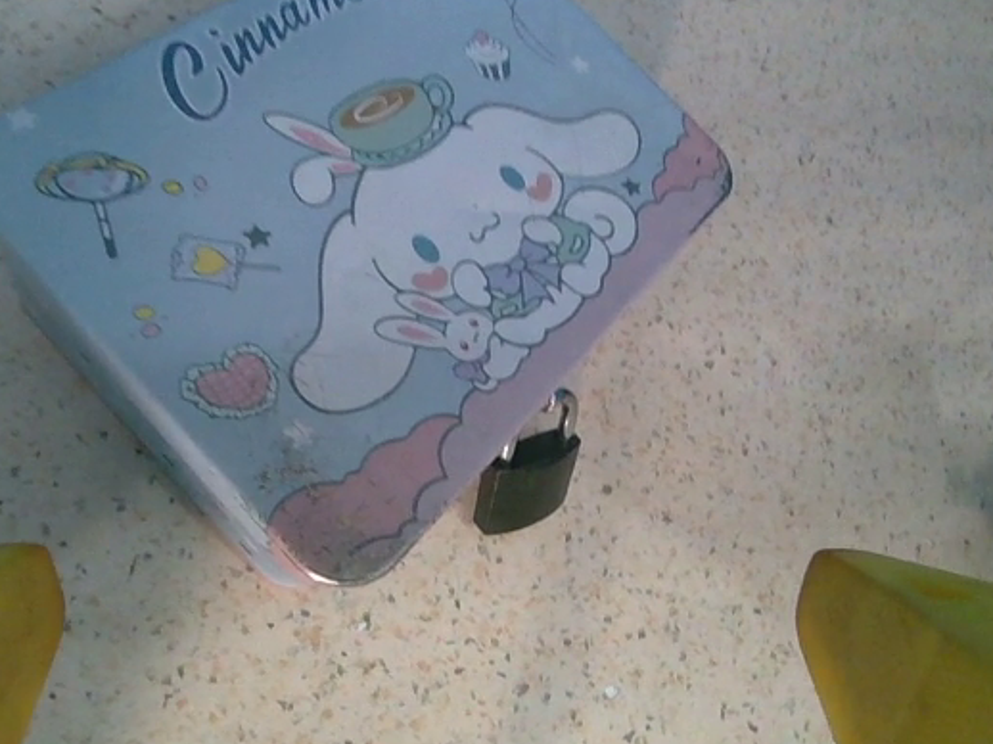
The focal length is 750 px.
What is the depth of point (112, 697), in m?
0.191
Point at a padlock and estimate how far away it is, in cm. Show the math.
Pixel: (530, 474)
Edges: (482, 532), (576, 428)
Size in the image = √((576 - 482)² + (532 - 428)²) = 140 px
Real size ≈ 4.3 cm
Distance from the camera = focal length · real size / size in the image = 750 · 4.3 / 140 = 23.0 cm
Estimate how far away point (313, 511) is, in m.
0.149
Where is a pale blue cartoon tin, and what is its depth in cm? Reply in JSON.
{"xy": [342, 223], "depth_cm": 17.7}
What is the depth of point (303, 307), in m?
0.166
